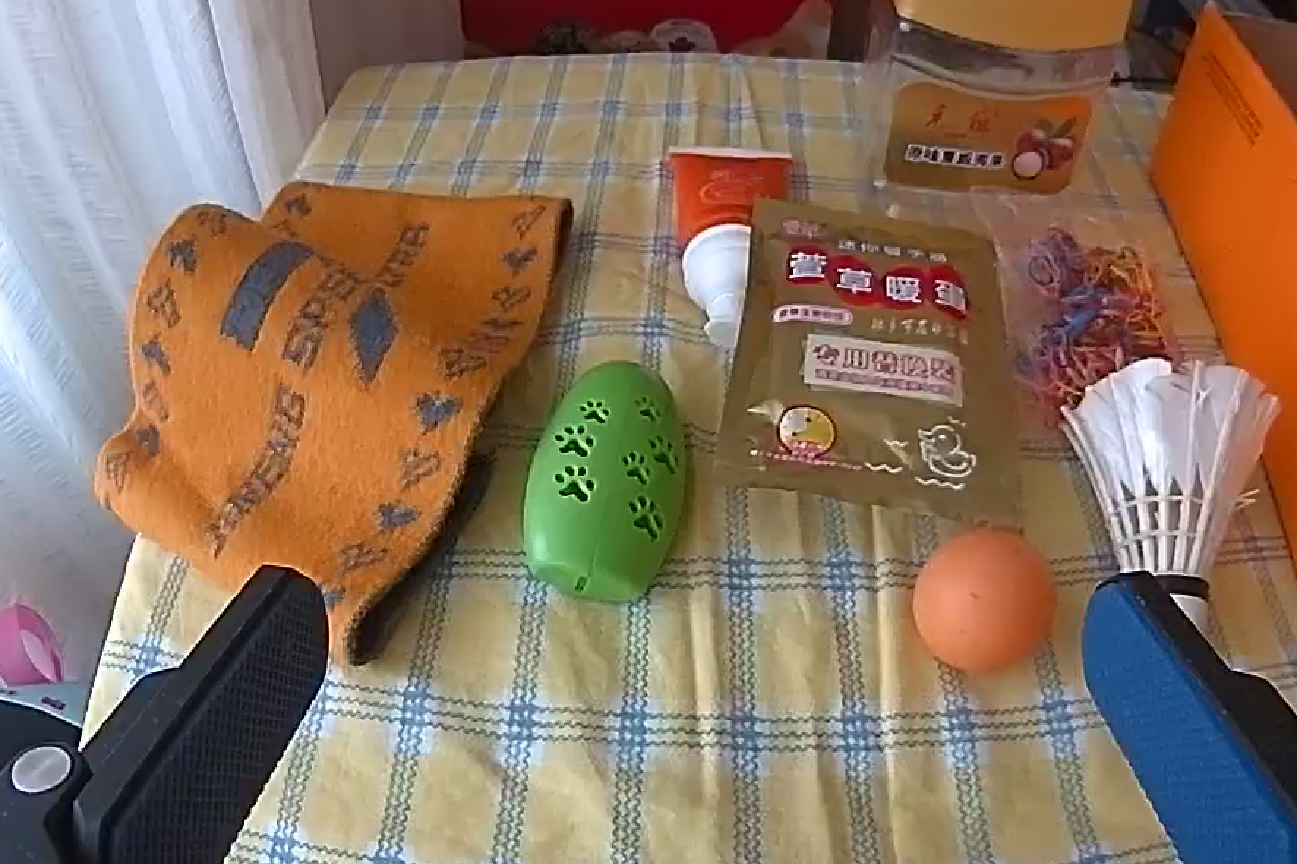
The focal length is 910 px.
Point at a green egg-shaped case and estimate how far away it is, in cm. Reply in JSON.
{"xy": [605, 481], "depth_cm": 24.4}
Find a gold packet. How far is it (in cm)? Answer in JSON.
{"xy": [873, 363], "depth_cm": 26.8}
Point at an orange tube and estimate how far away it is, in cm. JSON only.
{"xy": [726, 239], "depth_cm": 31.1}
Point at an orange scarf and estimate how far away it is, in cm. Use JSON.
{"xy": [316, 385], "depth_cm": 25.0}
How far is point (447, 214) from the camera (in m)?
0.345
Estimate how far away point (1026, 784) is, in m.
0.206
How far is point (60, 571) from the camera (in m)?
0.414
